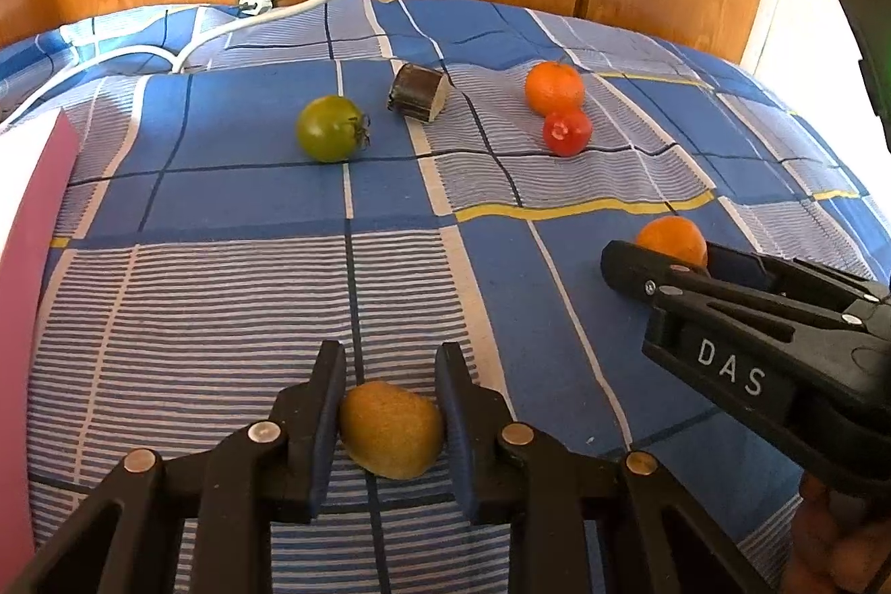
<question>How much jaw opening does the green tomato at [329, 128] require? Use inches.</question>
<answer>1.3</answer>
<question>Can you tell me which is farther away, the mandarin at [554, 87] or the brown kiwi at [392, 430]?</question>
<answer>mandarin</answer>
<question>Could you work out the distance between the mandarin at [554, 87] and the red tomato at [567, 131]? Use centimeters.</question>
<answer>4.0</answer>
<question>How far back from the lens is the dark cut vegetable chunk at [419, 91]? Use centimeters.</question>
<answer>21.1</answer>
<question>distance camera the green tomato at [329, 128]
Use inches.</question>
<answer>7.2</answer>
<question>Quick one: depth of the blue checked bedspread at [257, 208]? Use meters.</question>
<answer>0.174</answer>
